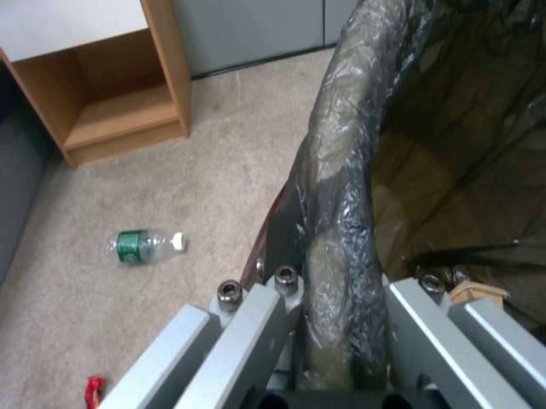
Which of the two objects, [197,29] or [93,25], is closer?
[93,25]

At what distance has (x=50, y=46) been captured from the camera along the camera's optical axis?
0.705m

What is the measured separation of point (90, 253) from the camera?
2.274ft

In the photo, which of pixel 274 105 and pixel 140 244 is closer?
pixel 140 244

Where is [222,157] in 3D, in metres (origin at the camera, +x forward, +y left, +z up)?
(0.831, 0.152, 0.113)

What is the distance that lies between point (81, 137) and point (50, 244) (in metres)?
0.281

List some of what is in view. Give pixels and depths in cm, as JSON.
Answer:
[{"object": "bottle", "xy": [147, 245], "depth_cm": 63.3}]

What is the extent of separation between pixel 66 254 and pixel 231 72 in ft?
2.418

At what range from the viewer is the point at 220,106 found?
984 mm

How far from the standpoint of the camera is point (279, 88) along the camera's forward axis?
3.294 ft

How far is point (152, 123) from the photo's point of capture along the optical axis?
2.864 feet

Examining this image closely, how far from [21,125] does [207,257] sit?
658mm

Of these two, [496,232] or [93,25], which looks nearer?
[496,232]

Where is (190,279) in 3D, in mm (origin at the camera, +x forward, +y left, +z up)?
(611, 182, -117)

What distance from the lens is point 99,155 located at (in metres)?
0.898

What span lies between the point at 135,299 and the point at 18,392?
0.763 ft

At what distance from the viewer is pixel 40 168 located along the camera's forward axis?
85.7 centimetres

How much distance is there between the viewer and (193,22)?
1.008 m
